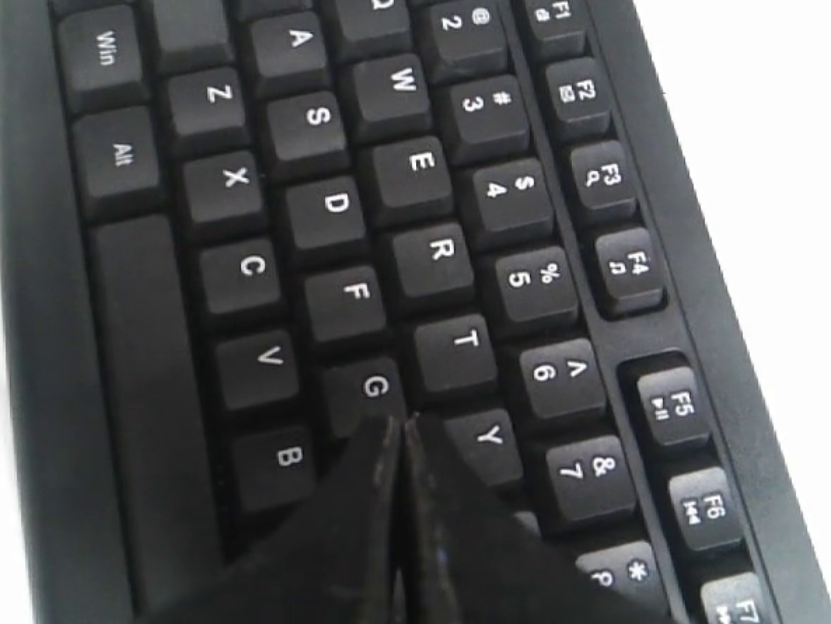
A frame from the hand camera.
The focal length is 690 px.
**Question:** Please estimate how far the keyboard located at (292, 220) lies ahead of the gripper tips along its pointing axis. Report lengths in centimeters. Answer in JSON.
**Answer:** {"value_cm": 3.4}

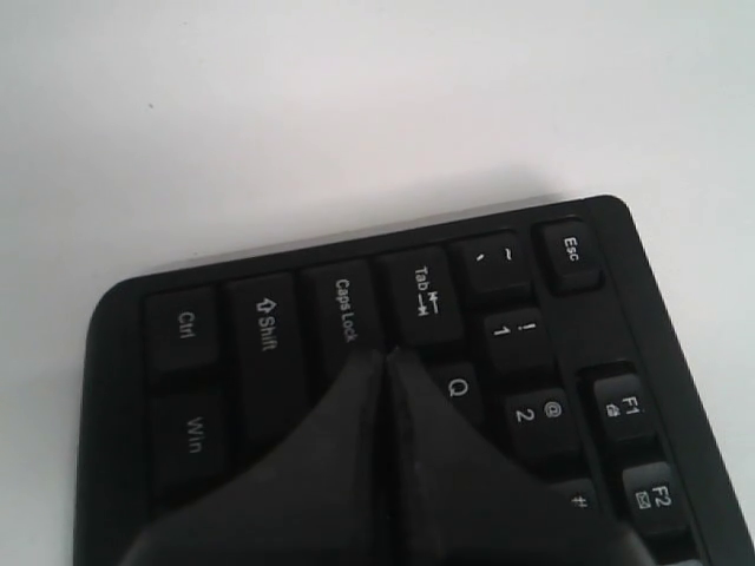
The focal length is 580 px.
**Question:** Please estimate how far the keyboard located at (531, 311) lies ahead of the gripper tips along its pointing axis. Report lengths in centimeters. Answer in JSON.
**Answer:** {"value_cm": 2.3}

